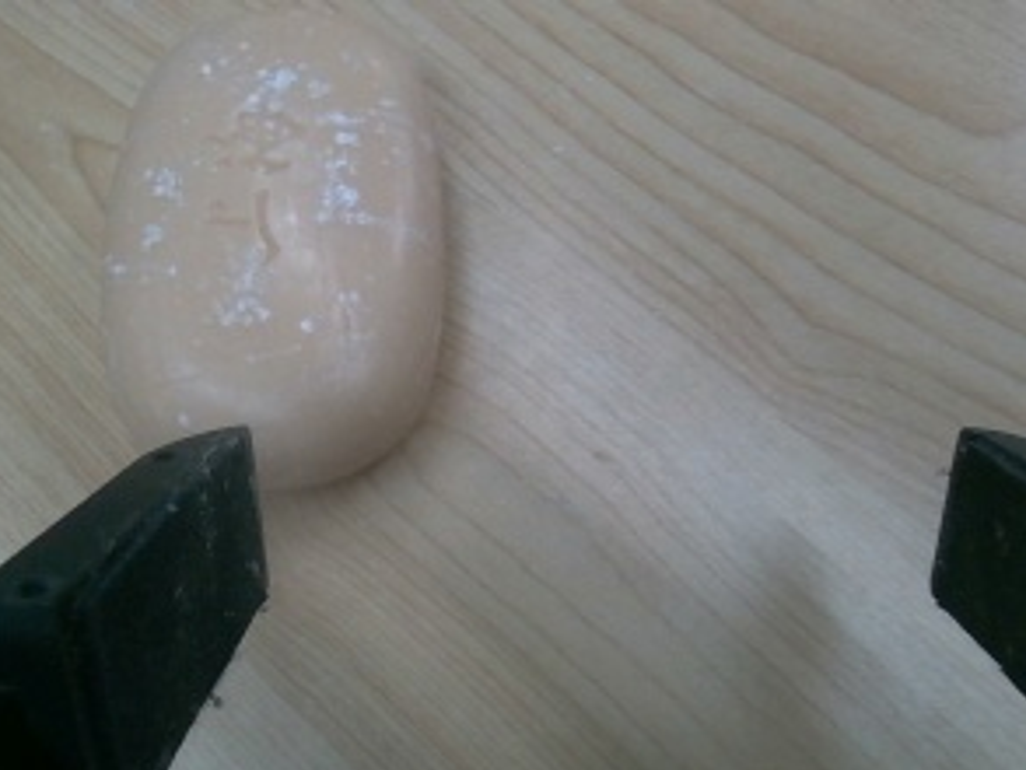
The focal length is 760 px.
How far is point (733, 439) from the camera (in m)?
0.133
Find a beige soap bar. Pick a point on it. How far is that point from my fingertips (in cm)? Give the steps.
Where the fingertips would meet: pixel (597, 478), depth ≈ 11.2 cm
Beige soap bar: pixel (274, 215), depth ≈ 11.9 cm
Forward = object depth − fingertip depth = 11.9 − 11.2 = 0.7 cm
Right of the fingertips ≈ -5.0 cm
Down from the fingertips ≈ -4.1 cm
Straight-line distance = √(forward² + right² + down²) = √(0.7² + (-5.0)² + (-4.1)²) = 6.5 cm
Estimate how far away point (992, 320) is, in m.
0.137
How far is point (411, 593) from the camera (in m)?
0.128
